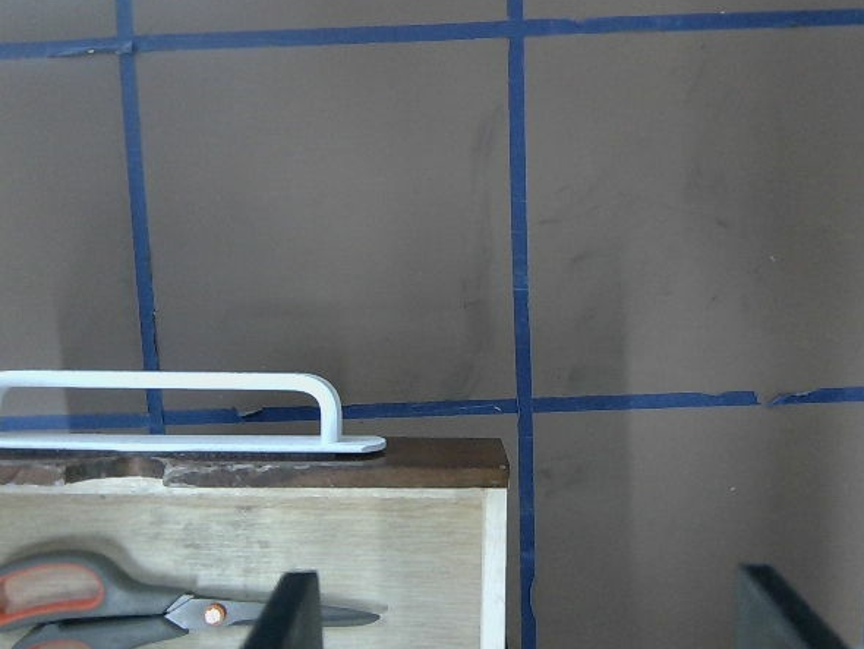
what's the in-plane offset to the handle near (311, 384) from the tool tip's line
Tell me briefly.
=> The offset is 0.084 m to the left and 0.022 m up.
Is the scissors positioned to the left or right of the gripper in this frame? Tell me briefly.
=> Going by the photo, left.
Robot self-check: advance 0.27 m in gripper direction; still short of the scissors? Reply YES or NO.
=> NO
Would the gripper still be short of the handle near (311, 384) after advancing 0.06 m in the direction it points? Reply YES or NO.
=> YES
